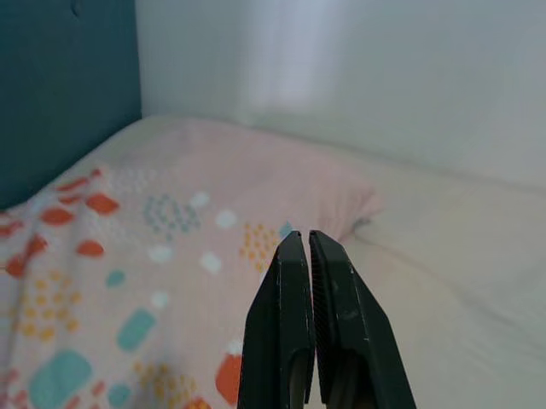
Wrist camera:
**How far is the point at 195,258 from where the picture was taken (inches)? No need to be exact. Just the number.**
12

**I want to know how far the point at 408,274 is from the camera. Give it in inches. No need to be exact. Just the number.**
22

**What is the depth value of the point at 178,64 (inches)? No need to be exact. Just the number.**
36

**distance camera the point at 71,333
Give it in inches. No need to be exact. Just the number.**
9

